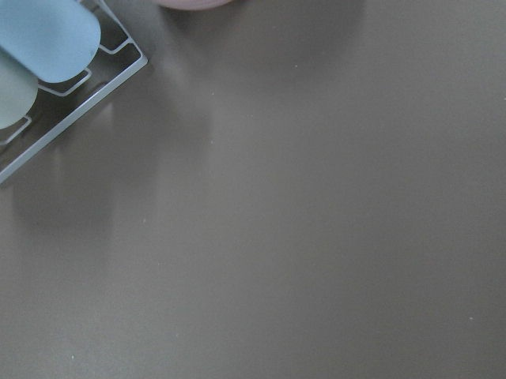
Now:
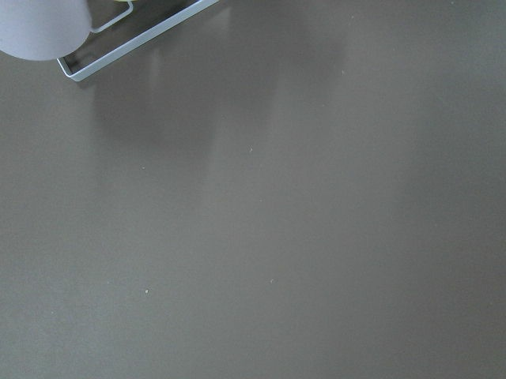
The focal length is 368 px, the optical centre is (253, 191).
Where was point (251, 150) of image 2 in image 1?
[144, 221]
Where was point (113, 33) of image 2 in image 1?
[21, 140]
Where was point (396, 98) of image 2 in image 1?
[260, 157]
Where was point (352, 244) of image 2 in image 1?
[241, 293]
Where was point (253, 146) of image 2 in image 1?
[145, 218]
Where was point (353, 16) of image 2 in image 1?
[213, 93]
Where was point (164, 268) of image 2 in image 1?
[85, 335]
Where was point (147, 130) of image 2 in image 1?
[57, 217]
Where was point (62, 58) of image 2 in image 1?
out of view
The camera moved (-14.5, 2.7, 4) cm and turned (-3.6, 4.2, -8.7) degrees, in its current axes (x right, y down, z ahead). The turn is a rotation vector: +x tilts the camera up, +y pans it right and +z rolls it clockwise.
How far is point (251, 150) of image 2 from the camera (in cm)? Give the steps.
In image 1: (144, 221)
Lens distortion: small
With the camera's turn undone = (144, 221) rotated by (3.6, -4.2, 8.7) degrees = (113, 179)
Parallax in x = 113 - 251 = -138 px
Pixels from centre = 113 - 253 = -140 px
Depth = (focal length * move right - pixels from centre * move ahead) / parallax = (368 * (-14.5) - (-140) * 4) / (-138) = (-5336 - (-560)) / (-138) = -4776 / (-138) = 34.6 cm
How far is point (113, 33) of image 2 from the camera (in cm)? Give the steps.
In image 1: (21, 140)
Lens distortion: small
With the camera's turn undone = (21, 140) rotated by (3.6, -4.2, 8.7) degrees = (-9, 74)
Parallax in x = -9 - 113 = -122 px
Pixels from centre = -9 - 253 = -262 px
Depth = (focal length * move right - pixels from centre * move ahead) / parallax = (368 * (-14.5) - (-262) * 4) / (-122) = (-5336 - (-1048)) / (-122) = -4288 / (-122) = 35.1 cm
